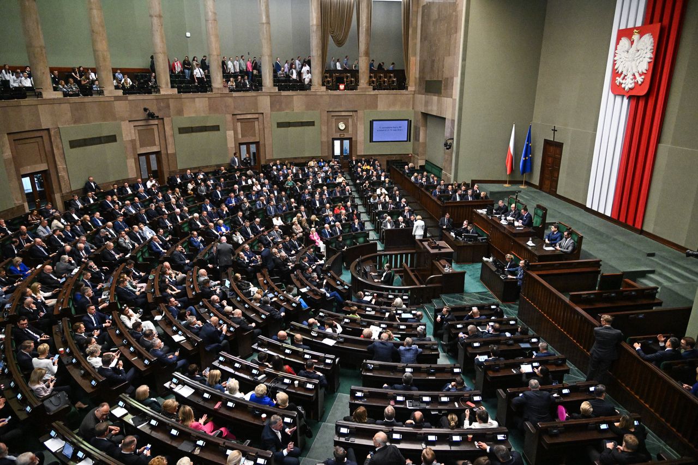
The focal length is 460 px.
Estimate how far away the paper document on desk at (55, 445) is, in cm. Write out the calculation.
Opposite edges: (49, 438), (61, 449)
Actual size ~ 17.7 cm
Size in the image = sqrt((61 - 49)**2 + (449 - 438)**2) = 16 px
Depth = focal length * actual size / size in the image = 460 * 17.7 / 16 = 508.9 cm
